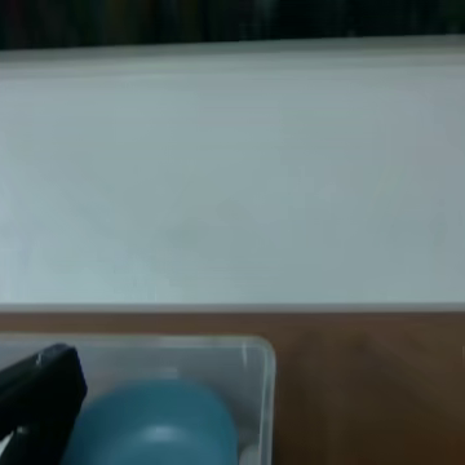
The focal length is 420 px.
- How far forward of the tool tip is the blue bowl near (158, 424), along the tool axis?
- 23.8cm ahead.
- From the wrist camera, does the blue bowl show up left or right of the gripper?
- Left for the blue bowl.
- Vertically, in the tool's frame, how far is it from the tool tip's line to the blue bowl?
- Just 29.1cm down.
